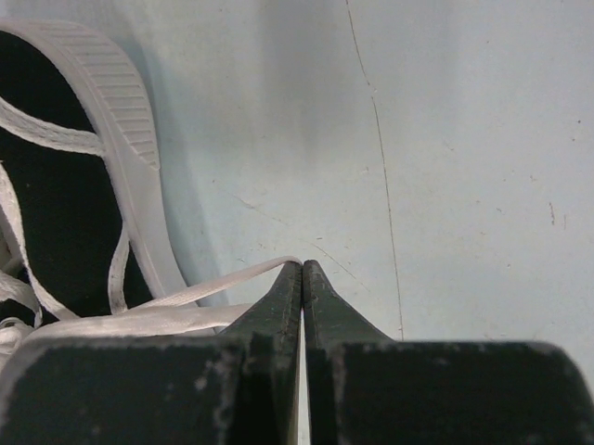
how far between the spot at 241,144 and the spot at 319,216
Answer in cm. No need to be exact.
5 centimetres
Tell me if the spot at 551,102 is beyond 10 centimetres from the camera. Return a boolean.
true
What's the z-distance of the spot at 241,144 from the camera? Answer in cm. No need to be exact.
19 centimetres
